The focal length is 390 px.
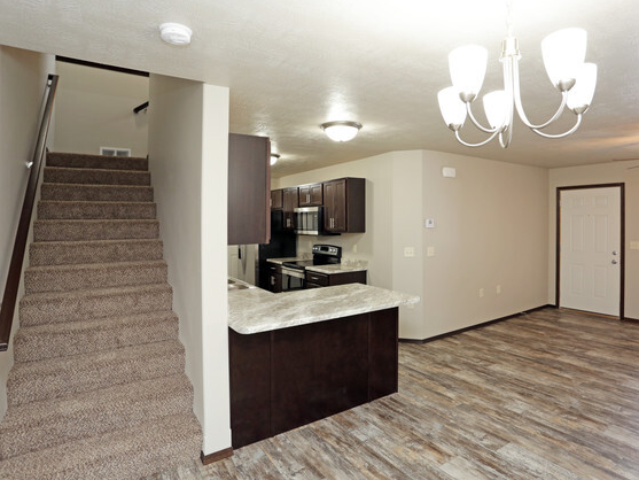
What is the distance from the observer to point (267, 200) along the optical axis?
2862mm

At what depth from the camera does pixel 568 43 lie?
1.25 metres

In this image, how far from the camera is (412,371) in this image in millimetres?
3943

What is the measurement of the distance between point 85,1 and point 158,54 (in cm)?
51

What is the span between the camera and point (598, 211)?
594 centimetres

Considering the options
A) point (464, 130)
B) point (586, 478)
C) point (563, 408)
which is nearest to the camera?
point (586, 478)

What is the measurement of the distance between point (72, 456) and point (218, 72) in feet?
7.79

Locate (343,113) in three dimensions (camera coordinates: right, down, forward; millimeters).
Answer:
(200, -1037, 3198)

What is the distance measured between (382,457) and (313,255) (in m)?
4.14

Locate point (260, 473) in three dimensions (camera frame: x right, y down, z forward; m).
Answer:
(-0.36, 1.43, 2.40)

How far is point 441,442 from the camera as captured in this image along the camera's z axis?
2668 mm

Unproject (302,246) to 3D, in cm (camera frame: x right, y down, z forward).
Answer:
(-31, 12, 722)

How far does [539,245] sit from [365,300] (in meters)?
4.67

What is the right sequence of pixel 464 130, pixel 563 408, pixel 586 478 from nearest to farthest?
pixel 586 478, pixel 563 408, pixel 464 130

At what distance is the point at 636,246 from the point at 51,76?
7.53 m

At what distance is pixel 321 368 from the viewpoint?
3043mm

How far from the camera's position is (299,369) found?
294 centimetres

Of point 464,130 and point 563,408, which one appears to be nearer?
point 563,408

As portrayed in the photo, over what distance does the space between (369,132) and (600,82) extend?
195 cm

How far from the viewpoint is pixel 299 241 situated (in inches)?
286

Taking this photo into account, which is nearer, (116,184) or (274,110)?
(274,110)

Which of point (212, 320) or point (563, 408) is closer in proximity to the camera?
point (212, 320)

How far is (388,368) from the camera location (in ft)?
11.2
